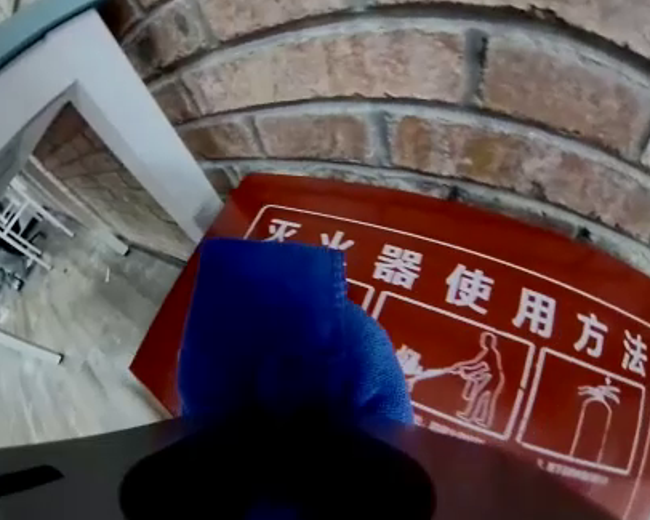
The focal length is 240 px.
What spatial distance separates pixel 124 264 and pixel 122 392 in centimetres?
69.9

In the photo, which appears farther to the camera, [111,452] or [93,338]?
[93,338]

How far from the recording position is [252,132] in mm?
220

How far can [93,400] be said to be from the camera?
0.63 meters

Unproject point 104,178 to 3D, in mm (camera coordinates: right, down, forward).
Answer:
(-545, -224, 453)

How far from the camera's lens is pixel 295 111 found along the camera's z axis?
187 millimetres

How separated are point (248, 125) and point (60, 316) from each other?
181.7 centimetres

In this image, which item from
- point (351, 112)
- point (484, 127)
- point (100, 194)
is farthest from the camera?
point (100, 194)

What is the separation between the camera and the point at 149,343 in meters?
0.14

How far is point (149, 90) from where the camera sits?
0.20 metres

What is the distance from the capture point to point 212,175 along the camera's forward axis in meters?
0.30

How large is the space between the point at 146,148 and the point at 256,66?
0.422 ft

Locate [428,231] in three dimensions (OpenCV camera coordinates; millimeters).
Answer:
(59, -17, 138)

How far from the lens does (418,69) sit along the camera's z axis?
13.0cm

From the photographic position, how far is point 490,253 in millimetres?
124

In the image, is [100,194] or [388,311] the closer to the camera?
[388,311]

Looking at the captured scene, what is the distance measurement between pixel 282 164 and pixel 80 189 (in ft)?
3.17

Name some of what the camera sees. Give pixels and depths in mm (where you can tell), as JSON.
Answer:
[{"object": "box", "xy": [535, 348]}, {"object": "cloth", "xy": [282, 335], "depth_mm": 104}]
